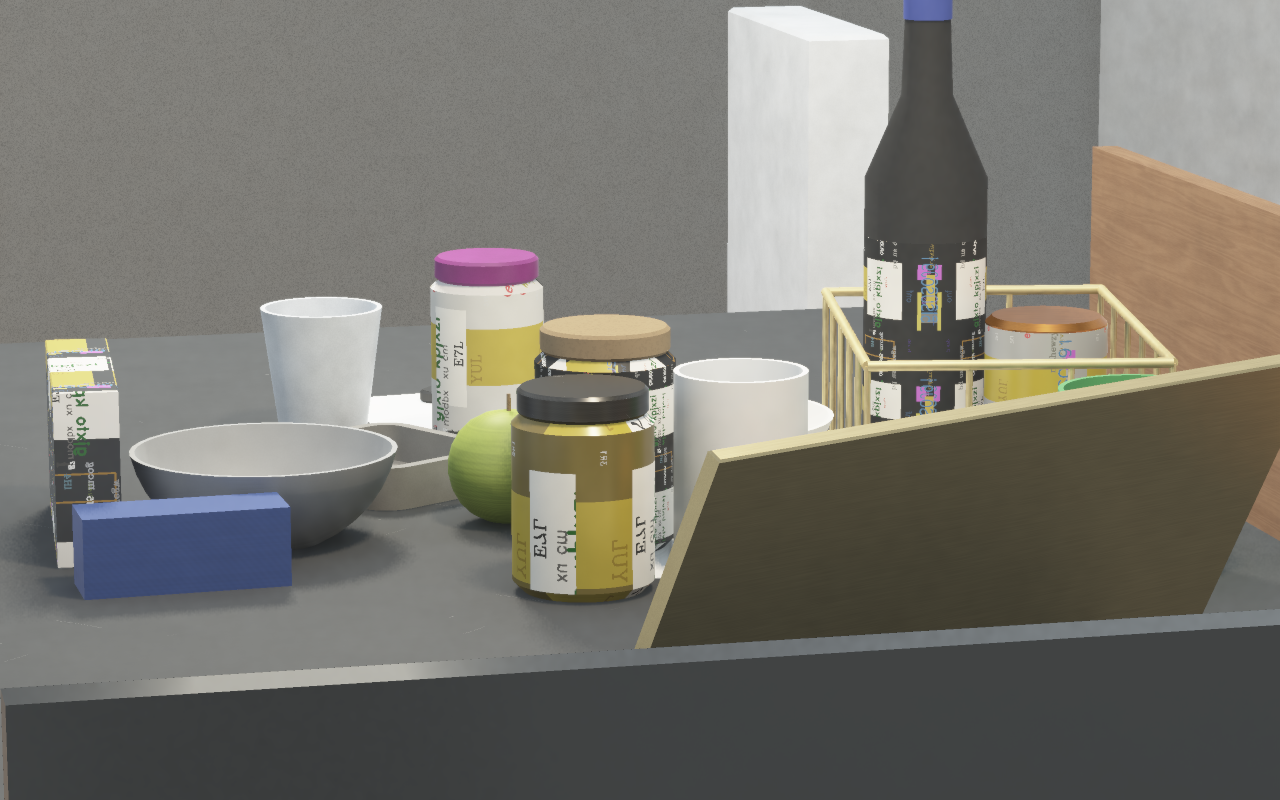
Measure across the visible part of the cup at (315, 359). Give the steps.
Actual size ~ 6.8 cm
Endpoints: (268, 357), (374, 363)
Apparent size = sqrt((374 - 268)**2 + (363 - 357)**2) = 106 px
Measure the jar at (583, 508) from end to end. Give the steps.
Actual size ~ 12.7 cm
Endpoints: (583, 374), (583, 602)
Apparent size = 602 - 374 = 228 px
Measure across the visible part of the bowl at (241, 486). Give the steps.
Actual size ~ 13.7 cm
Endpoints: (142, 486), (382, 486)
Apparent size = 382 - 142 = 240 px
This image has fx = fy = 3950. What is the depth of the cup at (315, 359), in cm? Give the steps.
Depth = focal length * actual size / apparent size = 3950 * 6.8 / 106 = 253.4 cm
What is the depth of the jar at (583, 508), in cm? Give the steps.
Depth = focal length * actual size / apparent size = 3950 * 12.7 / 228 = 220.0 cm
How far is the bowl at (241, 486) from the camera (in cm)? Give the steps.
Depth = focal length * actual size / apparent size = 3950 * 13.7 / 240 = 225.5 cm
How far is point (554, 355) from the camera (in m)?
2.24
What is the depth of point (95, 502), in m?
2.23
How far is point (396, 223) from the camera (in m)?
5.75
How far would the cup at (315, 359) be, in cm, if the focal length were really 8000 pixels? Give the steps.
Depth = focal length * actual size / apparent size = 8000 * 6.8 / 106 = 513.2 cm
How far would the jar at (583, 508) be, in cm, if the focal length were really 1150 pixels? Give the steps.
Depth = focal length * actual size / apparent size = 1150 * 12.7 / 228 = 64.1 cm
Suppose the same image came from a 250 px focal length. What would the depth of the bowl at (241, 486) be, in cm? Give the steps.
Depth = focal length * actual size / apparent size = 250 * 13.7 / 240 = 14.3 cm
